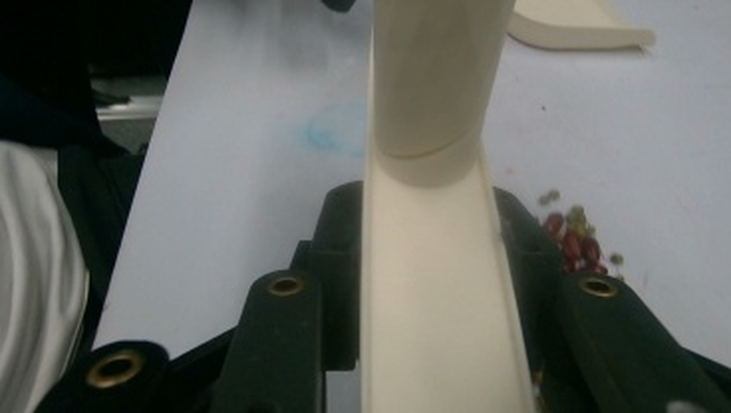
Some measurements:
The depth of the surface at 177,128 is 9 in.
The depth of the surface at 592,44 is 11 in.
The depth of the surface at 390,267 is 3 in.
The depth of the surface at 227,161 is 9 in.
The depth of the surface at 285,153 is 9 in.
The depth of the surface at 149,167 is 8 in.
